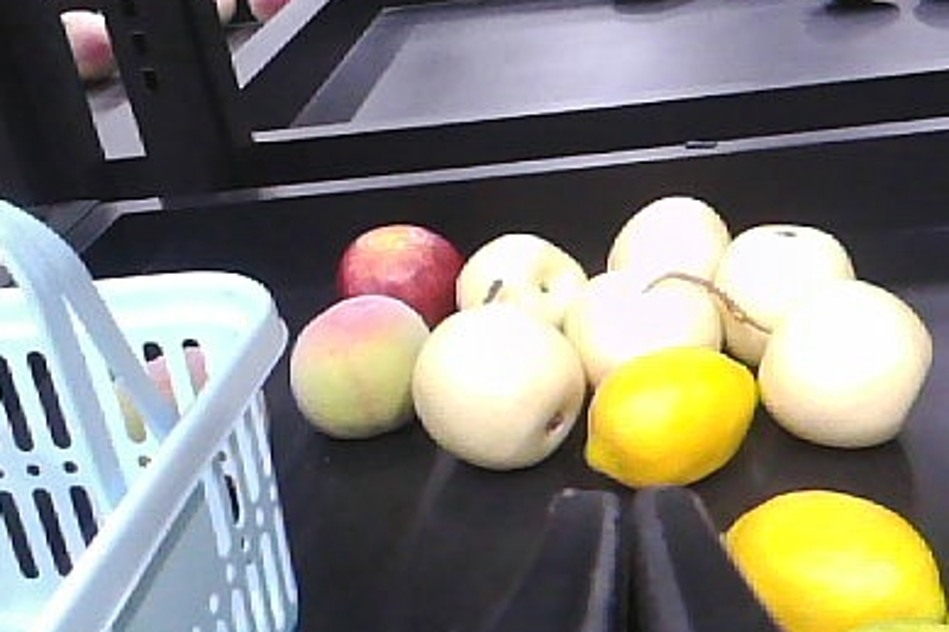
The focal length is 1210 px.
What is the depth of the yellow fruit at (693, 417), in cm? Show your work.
True size ≈ 7.9 cm
Opposite edges: (589, 417), (752, 417)
Apparent size = 752 - 589 = 163 px
Depth = focal length * true size / apparent size = 1210 * 7.9 / 163 = 58.6 cm
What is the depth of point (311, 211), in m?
0.821
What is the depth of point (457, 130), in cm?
90.2
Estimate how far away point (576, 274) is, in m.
0.702
